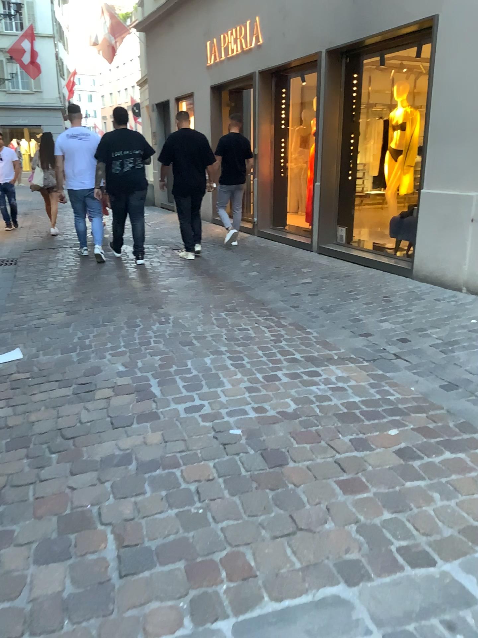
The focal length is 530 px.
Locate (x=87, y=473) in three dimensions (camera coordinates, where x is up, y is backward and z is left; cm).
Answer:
(-63, -208, 59)

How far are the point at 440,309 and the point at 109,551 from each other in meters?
3.47

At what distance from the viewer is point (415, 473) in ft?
6.78

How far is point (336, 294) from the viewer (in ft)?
16.0

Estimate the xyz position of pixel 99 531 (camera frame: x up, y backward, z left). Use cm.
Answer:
(-72, -175, 46)

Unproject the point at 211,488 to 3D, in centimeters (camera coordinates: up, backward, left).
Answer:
(-65, -196, 10)

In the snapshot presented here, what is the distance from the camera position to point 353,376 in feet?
9.96

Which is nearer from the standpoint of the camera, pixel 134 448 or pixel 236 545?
pixel 236 545

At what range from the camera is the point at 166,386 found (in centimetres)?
287

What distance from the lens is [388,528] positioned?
176 centimetres

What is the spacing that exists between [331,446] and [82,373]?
61.3 inches

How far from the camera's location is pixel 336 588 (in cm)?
151

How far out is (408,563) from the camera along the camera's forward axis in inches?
63.6

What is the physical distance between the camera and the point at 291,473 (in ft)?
6.74

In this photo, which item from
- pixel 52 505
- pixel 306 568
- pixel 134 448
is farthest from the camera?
pixel 134 448

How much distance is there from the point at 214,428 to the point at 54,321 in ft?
7.30

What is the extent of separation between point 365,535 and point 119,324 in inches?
107

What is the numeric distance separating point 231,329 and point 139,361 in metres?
0.86

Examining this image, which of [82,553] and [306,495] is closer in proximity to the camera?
[82,553]

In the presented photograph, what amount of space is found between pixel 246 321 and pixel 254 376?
3.64 ft

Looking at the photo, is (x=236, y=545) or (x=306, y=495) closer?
(x=236, y=545)

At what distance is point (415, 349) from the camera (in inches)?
139

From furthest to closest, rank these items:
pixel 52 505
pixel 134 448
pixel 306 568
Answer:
pixel 134 448 → pixel 52 505 → pixel 306 568
